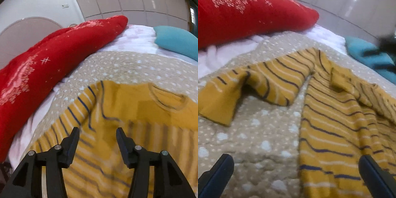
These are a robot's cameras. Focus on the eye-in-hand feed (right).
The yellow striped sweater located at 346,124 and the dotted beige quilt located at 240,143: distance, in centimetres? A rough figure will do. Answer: Approximately 19 cm.
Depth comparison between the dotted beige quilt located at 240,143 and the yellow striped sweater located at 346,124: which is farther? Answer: The yellow striped sweater is the farther one.
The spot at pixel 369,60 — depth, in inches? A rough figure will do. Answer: 32 in or so.
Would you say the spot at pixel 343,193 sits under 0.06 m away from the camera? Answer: no
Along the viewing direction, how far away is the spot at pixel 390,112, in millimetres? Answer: Roughly 373 mm.
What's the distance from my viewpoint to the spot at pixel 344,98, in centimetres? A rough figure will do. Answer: 34 cm, roughly.
